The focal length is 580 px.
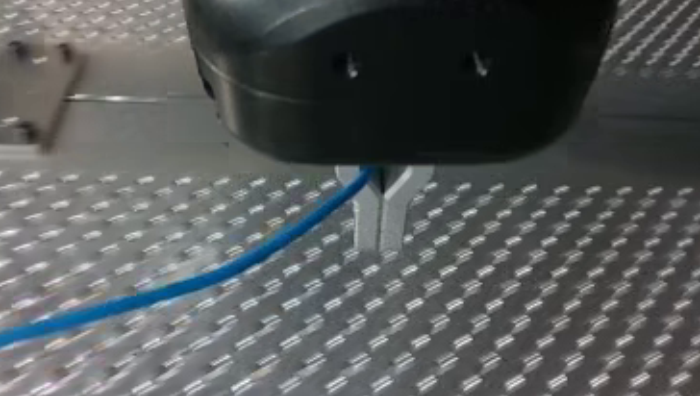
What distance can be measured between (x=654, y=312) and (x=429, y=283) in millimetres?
114

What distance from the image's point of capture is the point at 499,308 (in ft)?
0.949

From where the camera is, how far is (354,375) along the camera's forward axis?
0.835 feet

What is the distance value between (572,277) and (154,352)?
20.8 centimetres

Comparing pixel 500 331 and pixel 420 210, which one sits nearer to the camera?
pixel 500 331

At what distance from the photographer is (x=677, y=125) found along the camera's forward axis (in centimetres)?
40.8

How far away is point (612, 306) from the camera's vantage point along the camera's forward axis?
296mm

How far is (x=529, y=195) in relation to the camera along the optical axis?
344 mm

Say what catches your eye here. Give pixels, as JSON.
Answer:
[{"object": "blue cable", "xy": [210, 275]}]

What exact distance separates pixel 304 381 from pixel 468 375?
0.073 metres

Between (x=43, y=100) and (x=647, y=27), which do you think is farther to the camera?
(x=647, y=27)

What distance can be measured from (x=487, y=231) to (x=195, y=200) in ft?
0.528

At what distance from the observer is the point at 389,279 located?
0.292 metres

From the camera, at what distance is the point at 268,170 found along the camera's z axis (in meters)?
0.334

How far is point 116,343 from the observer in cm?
25.1

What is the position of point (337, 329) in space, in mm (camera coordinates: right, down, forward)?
(-6, 61, 269)

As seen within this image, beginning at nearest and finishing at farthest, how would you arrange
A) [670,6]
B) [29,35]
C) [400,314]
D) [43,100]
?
[400,314], [43,100], [29,35], [670,6]

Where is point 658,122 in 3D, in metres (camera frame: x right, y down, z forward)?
(0.212, -0.052, 0.409)
